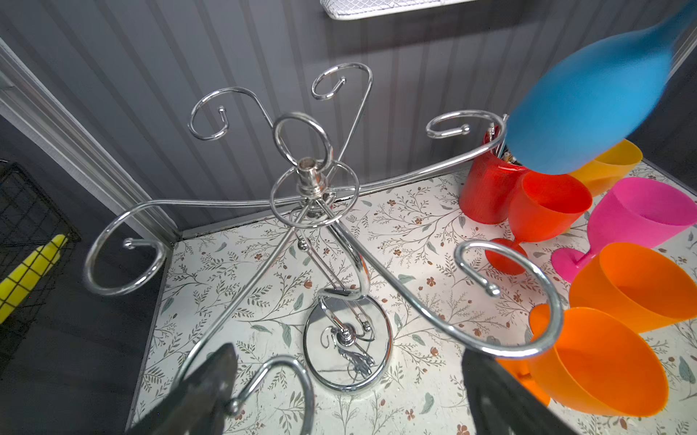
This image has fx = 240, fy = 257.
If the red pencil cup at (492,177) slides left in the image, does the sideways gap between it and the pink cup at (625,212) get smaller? no
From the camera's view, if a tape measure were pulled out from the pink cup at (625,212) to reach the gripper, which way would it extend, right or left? left
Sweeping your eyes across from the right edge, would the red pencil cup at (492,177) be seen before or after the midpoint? before
